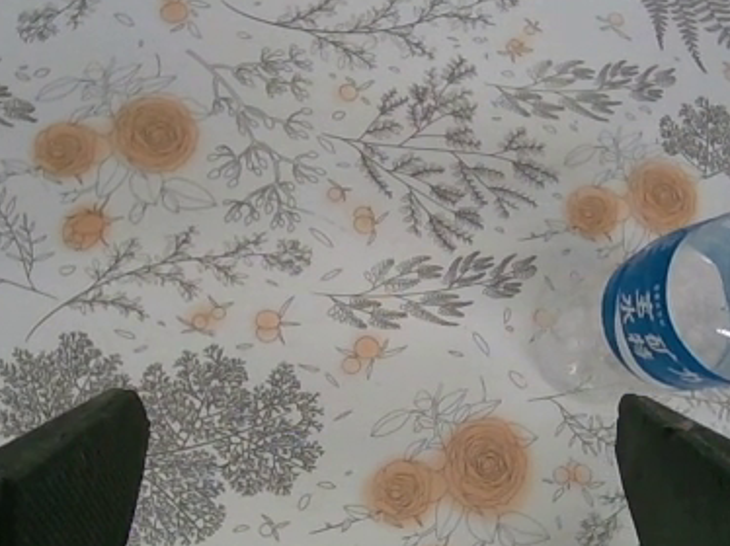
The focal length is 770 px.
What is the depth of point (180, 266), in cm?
35.2
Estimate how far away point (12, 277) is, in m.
0.34
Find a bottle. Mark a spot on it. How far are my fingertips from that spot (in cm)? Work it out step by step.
Where the fingertips would meet: at (377, 408), depth ≈ 14.9 cm
Bottle: at (719, 305), depth ≈ 25.4 cm
Forward = object depth − fingertip depth = 25.4 − 14.9 = 10.5 cm
Right of the fingertips ≈ 11.5 cm
Down from the fingertips ≈ -2.1 cm
Total distance = √(forward² + right² + down²) = √(10.5² + 11.5² + (-2.1)²) = 15.7 cm
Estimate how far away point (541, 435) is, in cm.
36.7
